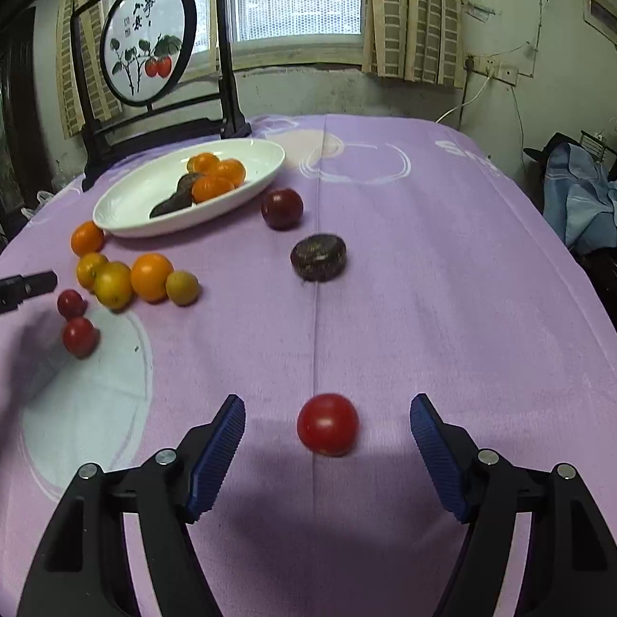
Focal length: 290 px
**Question:** Out of the yellow fruit at (x=183, y=288) and the dark brown fruit at (x=283, y=204), which is closer in? Answer in a sentence.
**Answer:** Depth-wise, of the yellow fruit at (x=183, y=288) and the dark brown fruit at (x=283, y=204), the nearer is the yellow fruit.

**Question:** What's the camera depth reading for the plate at (x=122, y=210)? I need it in mm. Answer in a sentence.
**Answer:** From the viewpoint of this photo, the plate at (x=122, y=210) is 294 mm away.

**Question:** I'm about to grab the red tomato at (x=328, y=420). How wide is it? I need it in mm. Answer in a sentence.
**Answer:** The real-world width of the red tomato at (x=328, y=420) is close to 29 mm.

**Question:** i need the depth for the red tomato at (x=328, y=420)
I need it in mm. Answer in a sentence.
**Answer:** From the viewpoint of this photo, the red tomato at (x=328, y=420) is 126 mm away.

